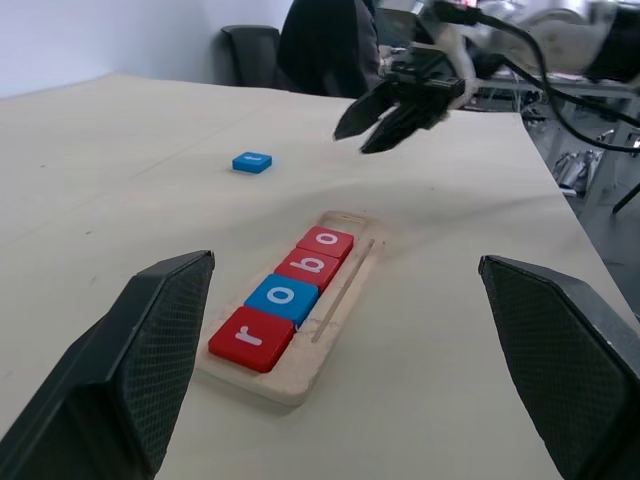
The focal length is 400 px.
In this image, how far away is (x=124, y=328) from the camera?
63mm

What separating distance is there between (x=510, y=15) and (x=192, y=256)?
328 mm

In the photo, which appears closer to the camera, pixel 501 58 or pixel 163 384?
pixel 163 384

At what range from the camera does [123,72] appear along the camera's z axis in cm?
81.2

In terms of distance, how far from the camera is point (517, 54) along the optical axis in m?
0.321

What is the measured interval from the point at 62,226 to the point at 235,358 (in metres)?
0.222

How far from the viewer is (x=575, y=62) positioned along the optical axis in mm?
315

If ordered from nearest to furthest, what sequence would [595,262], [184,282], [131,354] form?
[131,354]
[184,282]
[595,262]

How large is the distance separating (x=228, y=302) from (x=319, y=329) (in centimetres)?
6.1

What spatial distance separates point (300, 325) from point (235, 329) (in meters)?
0.035

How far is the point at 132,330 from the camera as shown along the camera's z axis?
0.063 m

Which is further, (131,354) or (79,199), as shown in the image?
(79,199)

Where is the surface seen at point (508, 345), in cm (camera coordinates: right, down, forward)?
(4.3, 2.3, 8.9)

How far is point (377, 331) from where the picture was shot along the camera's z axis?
230 mm

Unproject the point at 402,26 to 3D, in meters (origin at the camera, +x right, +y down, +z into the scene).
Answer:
(0.066, -0.173, 0.314)

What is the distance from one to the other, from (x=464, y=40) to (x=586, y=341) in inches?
12.34

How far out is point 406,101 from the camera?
1.084ft

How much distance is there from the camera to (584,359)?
0.064 metres

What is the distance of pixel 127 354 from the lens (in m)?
0.060

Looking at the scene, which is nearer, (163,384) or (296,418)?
(163,384)

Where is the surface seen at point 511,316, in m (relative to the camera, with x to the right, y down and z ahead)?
(0.043, 0.017, 0.088)

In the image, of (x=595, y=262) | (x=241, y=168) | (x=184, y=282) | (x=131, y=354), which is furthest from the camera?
(x=241, y=168)

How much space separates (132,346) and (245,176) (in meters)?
0.371
